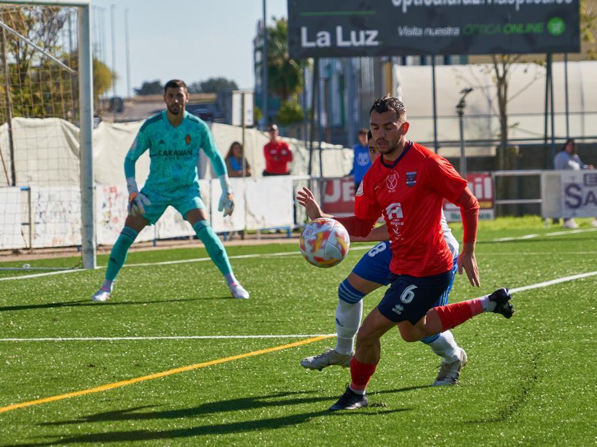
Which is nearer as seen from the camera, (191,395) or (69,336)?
(191,395)

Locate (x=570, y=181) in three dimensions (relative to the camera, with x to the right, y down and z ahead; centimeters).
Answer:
(538, -83, 2131)

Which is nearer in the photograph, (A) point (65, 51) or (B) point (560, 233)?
(A) point (65, 51)

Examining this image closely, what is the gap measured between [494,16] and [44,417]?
20235mm

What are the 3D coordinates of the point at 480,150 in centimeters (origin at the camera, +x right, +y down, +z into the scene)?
(559, -224, 3305)

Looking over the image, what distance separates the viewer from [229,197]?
10.6 metres

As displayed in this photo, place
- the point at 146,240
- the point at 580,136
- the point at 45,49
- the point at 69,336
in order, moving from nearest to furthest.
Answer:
the point at 69,336 < the point at 45,49 < the point at 146,240 < the point at 580,136

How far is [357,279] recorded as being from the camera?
240 inches

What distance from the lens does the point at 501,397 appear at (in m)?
5.69

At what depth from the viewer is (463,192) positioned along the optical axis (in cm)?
565

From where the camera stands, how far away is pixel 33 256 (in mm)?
16590

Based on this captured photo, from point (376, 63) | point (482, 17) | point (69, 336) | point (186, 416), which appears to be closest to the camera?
point (186, 416)

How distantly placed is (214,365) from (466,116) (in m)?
27.1

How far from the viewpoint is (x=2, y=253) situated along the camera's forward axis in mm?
17272

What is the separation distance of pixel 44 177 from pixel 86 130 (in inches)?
258

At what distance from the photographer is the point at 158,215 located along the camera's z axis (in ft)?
34.4

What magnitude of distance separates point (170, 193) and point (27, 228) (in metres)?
7.24

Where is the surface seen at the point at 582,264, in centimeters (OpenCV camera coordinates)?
(351, 51, 1330)

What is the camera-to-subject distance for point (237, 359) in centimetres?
706

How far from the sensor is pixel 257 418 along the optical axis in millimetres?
5334

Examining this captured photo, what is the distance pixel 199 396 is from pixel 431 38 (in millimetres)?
19021

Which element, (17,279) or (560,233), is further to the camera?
(560,233)

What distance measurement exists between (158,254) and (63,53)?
3.38m
